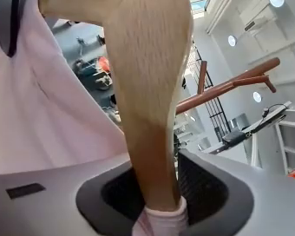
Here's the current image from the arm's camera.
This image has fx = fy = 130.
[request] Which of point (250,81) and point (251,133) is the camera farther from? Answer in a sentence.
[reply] Point (251,133) is the farther one.
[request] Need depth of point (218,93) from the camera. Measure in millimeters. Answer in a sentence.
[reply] Its depth is about 324 millimeters.
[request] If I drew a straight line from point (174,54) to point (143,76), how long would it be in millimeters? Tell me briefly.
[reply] Estimated: 21 millimeters.
